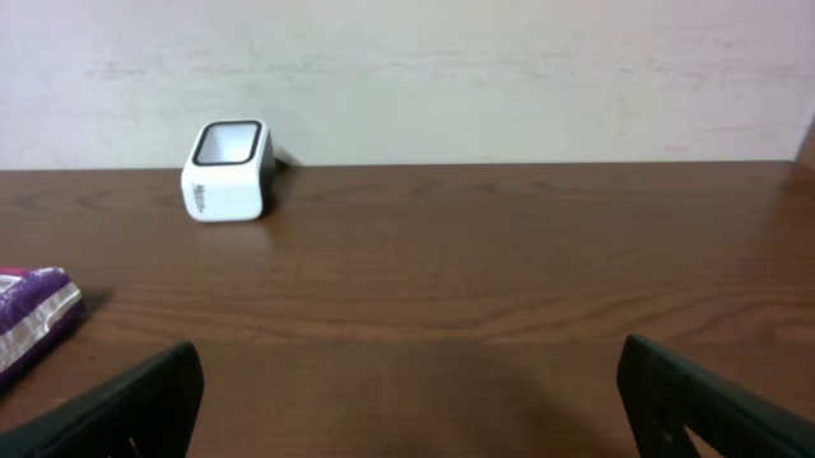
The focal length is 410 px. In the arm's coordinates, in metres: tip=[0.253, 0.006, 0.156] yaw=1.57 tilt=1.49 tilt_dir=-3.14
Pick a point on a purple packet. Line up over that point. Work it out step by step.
Purple packet: pixel (41, 298)
Going straight down, the gripper lands: below the image
Offset right in the image: about -0.279 m
Offset up in the image: about 0.174 m
Image right, in the arm's axes = (cos(yaw), sin(yaw)) = (cos(1.57), sin(1.57)) = (0.001, 1.000)
Image up, in the arm's axes = (-sin(yaw), cos(yaw)) = (-1.000, 0.001)
Move = offset right * image right + offset up * image up = -0.279 * (0.001, 1.000) + 0.174 * (-1.000, 0.001) = (-0.174, -0.279) m
Goal = tip + move = (0.253, 0.006) + (-0.174, -0.279) = (0.079, -0.273) m
Distance to move = sqrt((-0.174)^2 + (-0.279)^2) = 0.329 m
Lined up already (within 0.02 m)? 0.329 >= 0.02, so no
